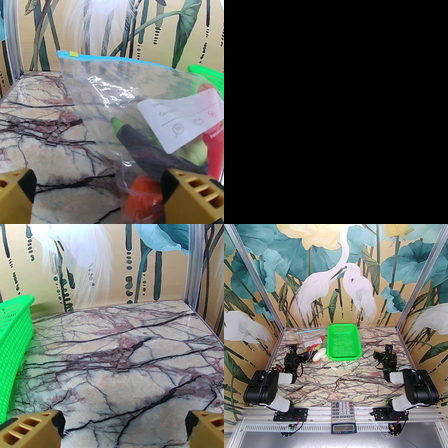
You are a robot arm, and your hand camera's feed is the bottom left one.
gap fingertips the aluminium post at (193, 267) (centimeters) = 44.8
